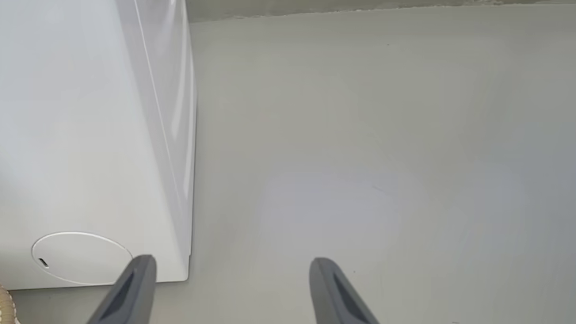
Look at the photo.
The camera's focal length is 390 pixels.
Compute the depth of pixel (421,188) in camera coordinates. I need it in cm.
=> about 59 centimetres
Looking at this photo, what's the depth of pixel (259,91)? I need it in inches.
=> about 29 inches
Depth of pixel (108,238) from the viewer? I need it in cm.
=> about 37 centimetres
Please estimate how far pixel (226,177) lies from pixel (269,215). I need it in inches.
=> about 4 inches
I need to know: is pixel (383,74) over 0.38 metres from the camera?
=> yep
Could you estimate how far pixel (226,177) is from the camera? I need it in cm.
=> about 59 centimetres
